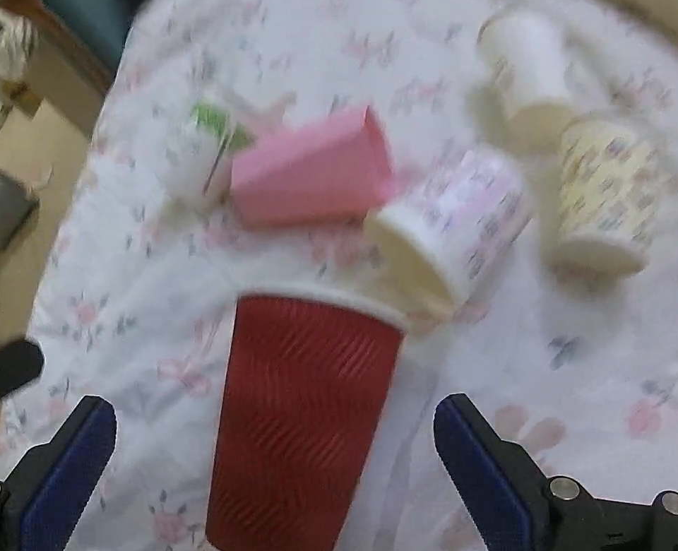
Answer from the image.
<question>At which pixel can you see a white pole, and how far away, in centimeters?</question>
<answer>No white pole in view.</answer>
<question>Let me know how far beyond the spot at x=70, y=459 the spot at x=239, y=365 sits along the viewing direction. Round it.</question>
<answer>11 cm.</answer>
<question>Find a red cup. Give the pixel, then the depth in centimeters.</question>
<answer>x=301, y=441, 17 cm</answer>
